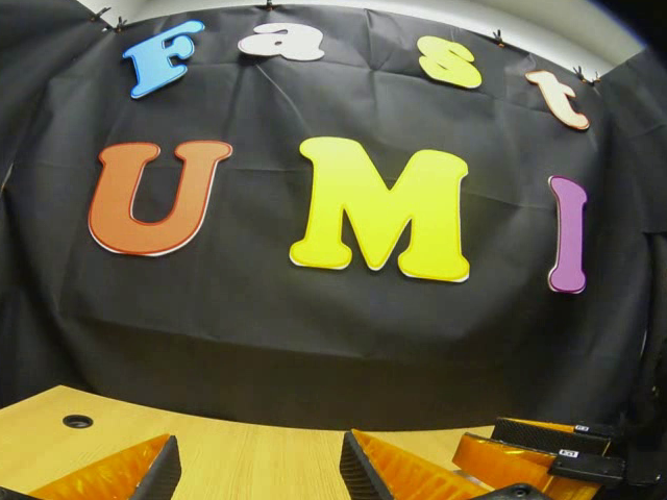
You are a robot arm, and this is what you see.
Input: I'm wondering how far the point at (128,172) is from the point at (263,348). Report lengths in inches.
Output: 18.7
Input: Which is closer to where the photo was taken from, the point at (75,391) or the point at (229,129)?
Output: point at (75,391)
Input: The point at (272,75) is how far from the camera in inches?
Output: 26.0
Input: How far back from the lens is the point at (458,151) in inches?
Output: 26.0
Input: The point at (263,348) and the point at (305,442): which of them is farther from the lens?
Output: point at (263,348)
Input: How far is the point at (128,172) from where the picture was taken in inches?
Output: 22.1
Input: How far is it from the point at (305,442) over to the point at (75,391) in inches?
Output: 17.3
